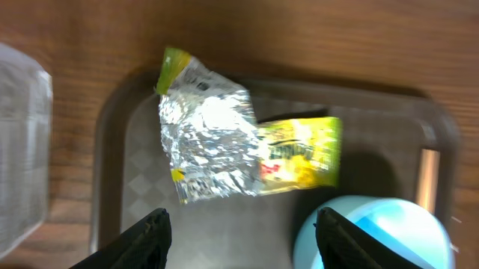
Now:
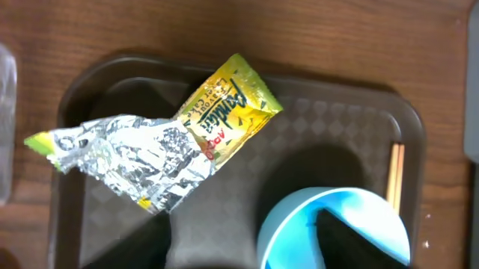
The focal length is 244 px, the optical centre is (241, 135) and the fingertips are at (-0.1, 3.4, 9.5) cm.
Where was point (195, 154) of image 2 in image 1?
[245, 166]
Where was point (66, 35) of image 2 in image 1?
[98, 46]
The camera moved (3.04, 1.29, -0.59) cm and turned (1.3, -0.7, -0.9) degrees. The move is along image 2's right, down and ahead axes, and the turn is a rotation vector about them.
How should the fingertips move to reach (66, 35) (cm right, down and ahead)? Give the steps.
In image 1: (98, 46)
Lens distortion: small
Without the rotation = (98, 46) rotated by (-1.3, 0.7, 0.9) degrees = (104, 51)
Disparity in x = 104 - 66 = 38 px
Pixels from centre = 104 - 241 = -137 px
Depth = (focal length * move right - pixels from centre * move ahead) / disparity = (244 * 3.04 - (-137) * (-0.59)) / 38 = (741.76 - 80.83) / 38 = 660.93 / 38 = 17.4 cm
Right of the camera = (x - centre x) * depth / focal length = (66 - 241) * 17.4 / 244 = -12.5 cm
Down from the camera = (y - centre y) * depth / focal length = (35 - 135) * 17.4 / 244 = -7.1 cm
From the fingertips = (right, down, depth) - fingertips = (-12.5, -7.1, 17.4) - (-0.1, 3.4, 9.5) = (-12.4, -10.5, 7.9) cm
Is that point where the fingertips would close? no
